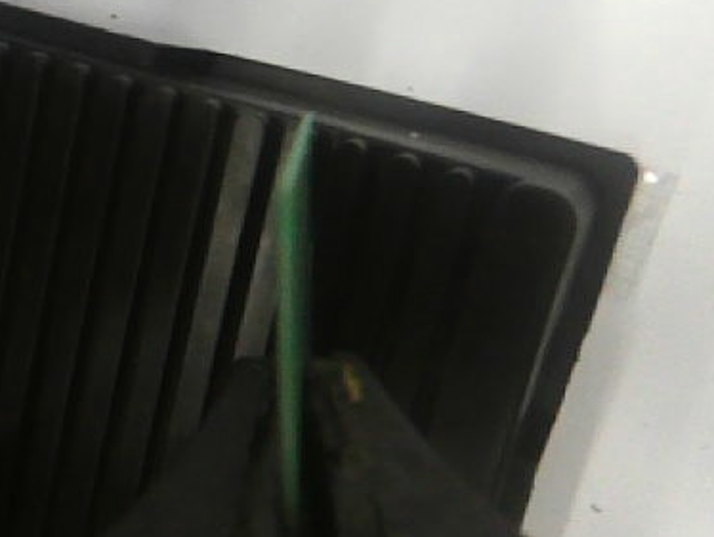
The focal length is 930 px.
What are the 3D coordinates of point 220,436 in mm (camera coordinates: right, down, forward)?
(-15, 18, 102)

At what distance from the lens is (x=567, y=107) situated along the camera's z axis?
0.184 metres

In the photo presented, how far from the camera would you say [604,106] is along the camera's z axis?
182mm

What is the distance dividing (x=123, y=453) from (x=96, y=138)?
0.062m

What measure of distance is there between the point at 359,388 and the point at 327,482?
0.057 ft

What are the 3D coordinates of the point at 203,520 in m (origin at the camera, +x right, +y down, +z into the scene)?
(-0.013, 0.022, 0.081)

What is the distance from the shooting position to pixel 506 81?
0.613ft

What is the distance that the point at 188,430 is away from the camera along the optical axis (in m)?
0.181

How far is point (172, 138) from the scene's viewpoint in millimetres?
173

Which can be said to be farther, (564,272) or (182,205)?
(182,205)

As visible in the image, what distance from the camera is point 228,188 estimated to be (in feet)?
0.561

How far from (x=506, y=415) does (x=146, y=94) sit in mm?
87

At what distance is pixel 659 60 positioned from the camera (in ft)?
0.587

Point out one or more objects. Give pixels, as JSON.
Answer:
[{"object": "thin green holed circuit board", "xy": [293, 291]}]

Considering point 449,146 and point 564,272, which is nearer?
point 564,272

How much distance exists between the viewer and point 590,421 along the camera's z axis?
0.614ft

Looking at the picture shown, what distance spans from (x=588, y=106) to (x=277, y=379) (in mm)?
96
